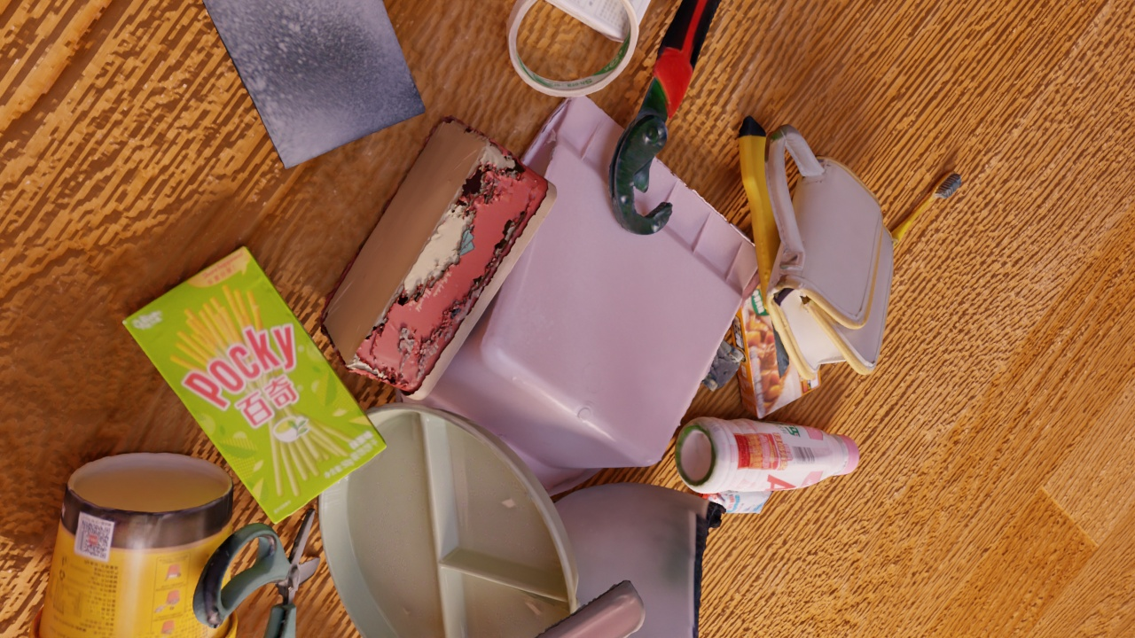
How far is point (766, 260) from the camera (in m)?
0.636
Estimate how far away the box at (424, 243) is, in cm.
52.2
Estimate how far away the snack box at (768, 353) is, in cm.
73.1
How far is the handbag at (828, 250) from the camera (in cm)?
63.9
